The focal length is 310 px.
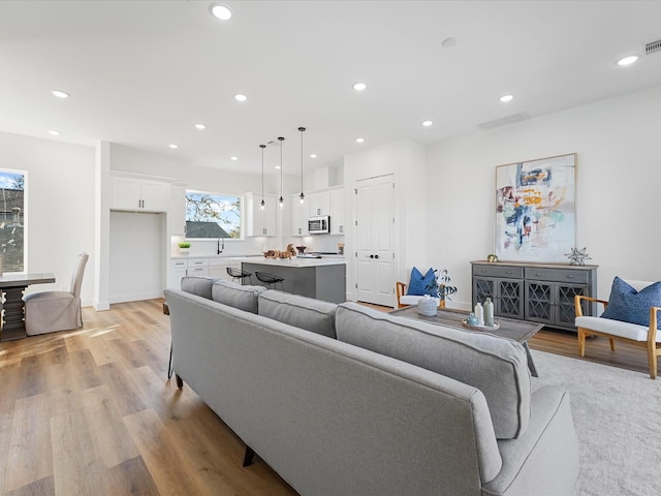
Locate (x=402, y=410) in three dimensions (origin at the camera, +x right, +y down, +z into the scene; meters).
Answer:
(0.21, 0.47, 0.90)

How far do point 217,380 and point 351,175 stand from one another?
16.8 feet

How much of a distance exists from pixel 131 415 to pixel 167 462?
26.3 inches

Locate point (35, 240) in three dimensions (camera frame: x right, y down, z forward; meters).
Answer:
(-4.96, -0.13, 5.27)

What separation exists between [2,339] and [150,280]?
282 cm

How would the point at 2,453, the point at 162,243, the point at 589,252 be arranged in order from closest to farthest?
the point at 2,453
the point at 589,252
the point at 162,243

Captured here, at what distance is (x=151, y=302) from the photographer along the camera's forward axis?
6.20 meters

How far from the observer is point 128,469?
1663 millimetres

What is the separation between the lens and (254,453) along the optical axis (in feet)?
5.69

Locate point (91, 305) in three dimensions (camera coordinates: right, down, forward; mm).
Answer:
(-4475, 1073, 5863)

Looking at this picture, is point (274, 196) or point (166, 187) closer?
point (166, 187)

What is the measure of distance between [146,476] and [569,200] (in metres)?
5.28

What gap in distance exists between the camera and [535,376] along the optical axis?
2.71 m

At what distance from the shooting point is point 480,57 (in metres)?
3.04

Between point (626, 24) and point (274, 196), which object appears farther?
point (274, 196)

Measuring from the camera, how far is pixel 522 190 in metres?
4.65

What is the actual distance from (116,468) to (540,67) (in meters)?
4.79

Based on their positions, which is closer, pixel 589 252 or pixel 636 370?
pixel 636 370

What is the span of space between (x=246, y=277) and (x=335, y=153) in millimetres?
3005

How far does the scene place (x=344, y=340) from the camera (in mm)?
1283

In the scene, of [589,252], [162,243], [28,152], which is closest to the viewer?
[589,252]

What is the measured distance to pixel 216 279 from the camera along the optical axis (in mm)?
2447

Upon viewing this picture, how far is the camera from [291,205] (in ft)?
26.9
